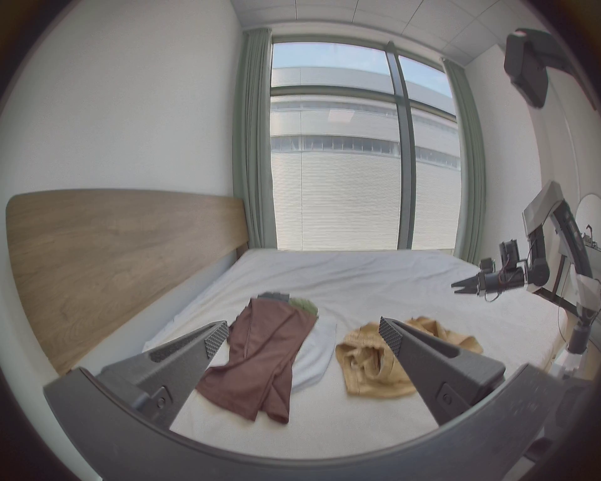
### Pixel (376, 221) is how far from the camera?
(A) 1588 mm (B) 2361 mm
(A)

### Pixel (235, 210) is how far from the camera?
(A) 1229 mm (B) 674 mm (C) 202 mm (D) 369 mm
(A)

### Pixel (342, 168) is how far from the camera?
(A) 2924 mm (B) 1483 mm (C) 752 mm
(B)

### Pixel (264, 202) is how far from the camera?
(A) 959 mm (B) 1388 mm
(B)

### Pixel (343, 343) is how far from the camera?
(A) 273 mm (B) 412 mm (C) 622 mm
(B)

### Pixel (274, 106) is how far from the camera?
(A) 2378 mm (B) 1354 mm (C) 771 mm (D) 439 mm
(B)

